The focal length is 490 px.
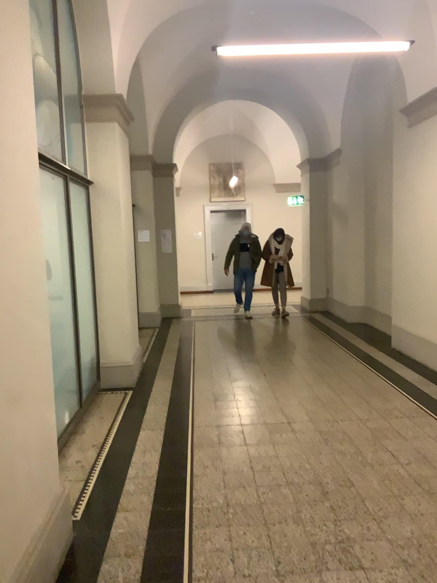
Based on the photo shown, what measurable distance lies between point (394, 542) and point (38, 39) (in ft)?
13.1

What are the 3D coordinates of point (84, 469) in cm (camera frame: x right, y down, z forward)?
(-91, 126, 332)

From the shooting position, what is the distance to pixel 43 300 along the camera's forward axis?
214cm

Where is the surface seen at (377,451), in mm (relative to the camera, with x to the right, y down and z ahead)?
(1144, 1183, 3465)

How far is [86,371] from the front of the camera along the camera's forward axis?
4.86m

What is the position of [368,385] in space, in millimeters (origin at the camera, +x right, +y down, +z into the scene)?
(1512, 998, 4855)

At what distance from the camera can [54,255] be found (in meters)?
3.80

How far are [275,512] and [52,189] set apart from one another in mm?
2794

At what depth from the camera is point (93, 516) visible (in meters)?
2.75

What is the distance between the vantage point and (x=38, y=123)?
3779 mm

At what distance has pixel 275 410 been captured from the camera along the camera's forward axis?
14.1ft

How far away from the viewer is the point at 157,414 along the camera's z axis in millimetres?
4297

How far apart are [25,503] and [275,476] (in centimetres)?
169

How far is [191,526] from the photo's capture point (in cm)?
266

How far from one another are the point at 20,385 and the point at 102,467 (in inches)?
63.1

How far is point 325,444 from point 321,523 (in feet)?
3.30

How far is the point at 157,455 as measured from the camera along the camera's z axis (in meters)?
3.51
